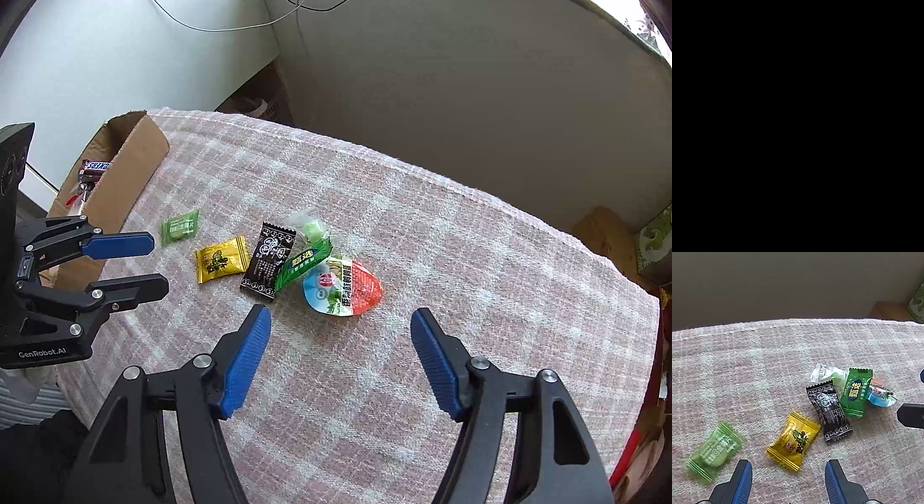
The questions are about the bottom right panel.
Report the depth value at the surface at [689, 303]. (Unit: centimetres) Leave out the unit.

54.1

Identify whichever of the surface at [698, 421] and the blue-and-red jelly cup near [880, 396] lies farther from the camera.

blue-and-red jelly cup near [880, 396]

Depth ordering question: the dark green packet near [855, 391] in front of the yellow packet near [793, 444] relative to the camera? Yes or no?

No.

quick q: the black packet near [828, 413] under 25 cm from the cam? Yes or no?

Yes.

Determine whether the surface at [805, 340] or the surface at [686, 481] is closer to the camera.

surface at [686, 481]

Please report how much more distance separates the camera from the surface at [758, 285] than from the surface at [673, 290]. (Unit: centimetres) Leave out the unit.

10.2

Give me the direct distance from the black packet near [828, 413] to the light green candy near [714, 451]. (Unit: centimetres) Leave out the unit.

9.8

